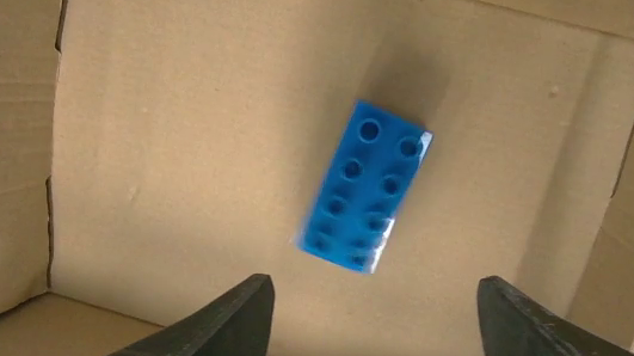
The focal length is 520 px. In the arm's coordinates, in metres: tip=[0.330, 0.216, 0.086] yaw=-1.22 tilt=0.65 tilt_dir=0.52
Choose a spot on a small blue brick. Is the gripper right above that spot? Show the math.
Small blue brick: at (385, 143)
Spot straight below the gripper: (399, 222)
Gap right in the image ≈ -0.004 m
Gap up in the image ≈ 0.036 m
Image right, in the arm's axes = (cos(yaw), sin(yaw)) = (cos(-1.22), sin(-1.22)) = (0.344, -0.939)
Image up, in the arm's axes = (-sin(yaw), cos(yaw)) = (0.939, 0.344)
Move = gap right × image right + gap up × image up = -0.004 × (0.344, -0.939) + 0.036 × (0.939, 0.344) = (0.032, 0.016) m
New position = tip + move = (0.330, 0.216) + (0.032, 0.016) = (0.362, 0.232) m
Length of the move = √(0.032² + 0.016²) = 0.036 m
Lined up (within 0.02 m)? 0.036 ≥ 0.02, so no
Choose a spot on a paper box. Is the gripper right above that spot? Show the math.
Paper box: at (149, 61)
Spot straight below the gripper: (399, 222)
Gap right in the image ≈ -0.109 m
Gap up in the image ≈ 0.070 m
Image right, in the arm's axes = (cos(yaw), sin(yaw)) = (cos(-1.22), sin(-1.22)) = (0.344, -0.939)
Image up, in the arm's axes = (-sin(yaw), cos(yaw)) = (0.939, 0.344)
Move = gap right × image right + gap up × image up = -0.109 × (0.344, -0.939) + 0.070 × (0.939, 0.344) = (0.028, 0.126) m
New position = tip + move = (0.330, 0.216) + (0.028, 0.126) = (0.358, 0.342) m
Length of the move = √(0.028² + 0.126²) = 0.129 m
Lined up (within 0.02 m)? 0.129 ≥ 0.02, so no
